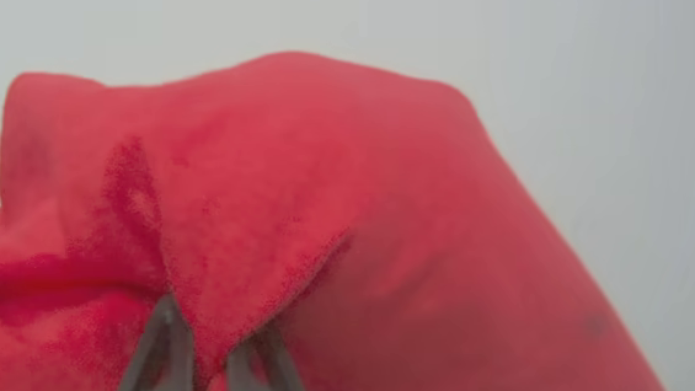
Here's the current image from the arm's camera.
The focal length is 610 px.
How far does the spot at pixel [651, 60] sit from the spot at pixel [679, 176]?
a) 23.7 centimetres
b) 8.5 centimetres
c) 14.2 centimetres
b
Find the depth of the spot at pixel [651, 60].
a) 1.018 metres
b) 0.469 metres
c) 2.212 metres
b
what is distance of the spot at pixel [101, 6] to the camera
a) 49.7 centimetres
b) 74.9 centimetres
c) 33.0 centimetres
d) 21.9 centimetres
a
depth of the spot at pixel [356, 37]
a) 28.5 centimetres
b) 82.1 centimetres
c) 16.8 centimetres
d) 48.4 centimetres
d
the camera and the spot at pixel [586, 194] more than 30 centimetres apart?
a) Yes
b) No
a
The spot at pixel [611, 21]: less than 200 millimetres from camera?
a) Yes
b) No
b
